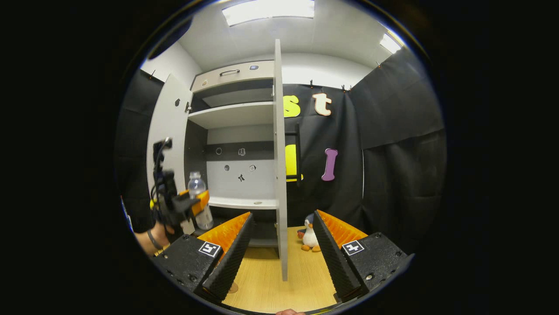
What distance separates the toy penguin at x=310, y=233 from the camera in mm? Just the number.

552

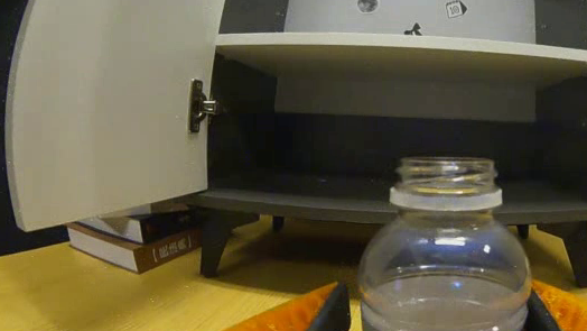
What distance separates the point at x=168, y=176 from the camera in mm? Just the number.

345

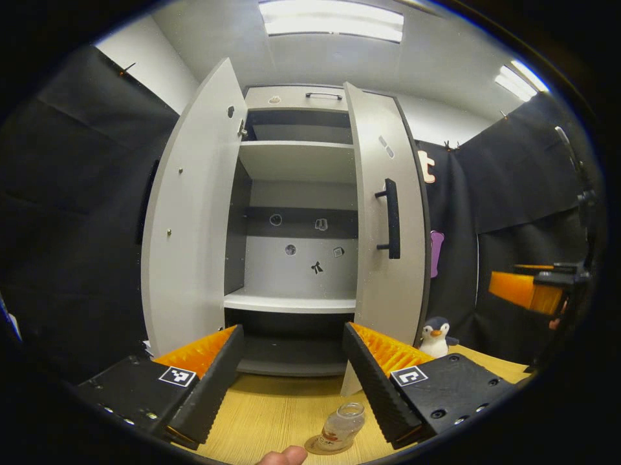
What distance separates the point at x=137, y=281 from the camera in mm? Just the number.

647

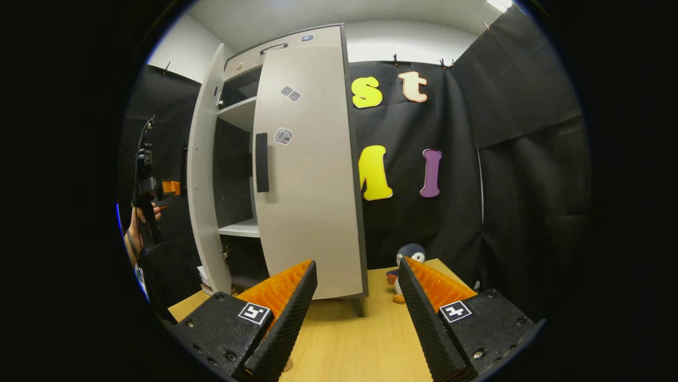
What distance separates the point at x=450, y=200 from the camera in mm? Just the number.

875

